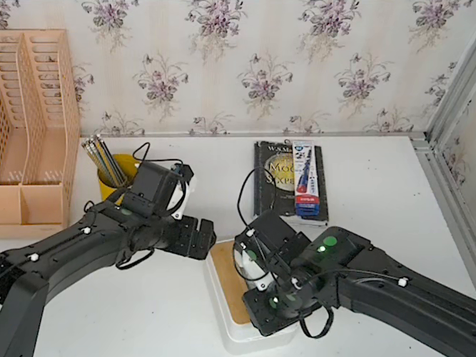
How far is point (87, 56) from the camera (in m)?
1.118
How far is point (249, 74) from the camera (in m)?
1.160
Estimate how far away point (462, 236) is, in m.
1.082
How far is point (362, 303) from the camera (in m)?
0.547
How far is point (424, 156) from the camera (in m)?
1.229
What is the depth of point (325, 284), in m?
0.580
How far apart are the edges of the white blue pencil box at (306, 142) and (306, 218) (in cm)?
18.8
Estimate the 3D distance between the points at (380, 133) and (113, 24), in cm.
69.0
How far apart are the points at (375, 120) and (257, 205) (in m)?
0.407
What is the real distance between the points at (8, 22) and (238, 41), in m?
0.473
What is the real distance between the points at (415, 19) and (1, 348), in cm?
99.5
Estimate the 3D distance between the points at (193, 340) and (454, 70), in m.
0.815
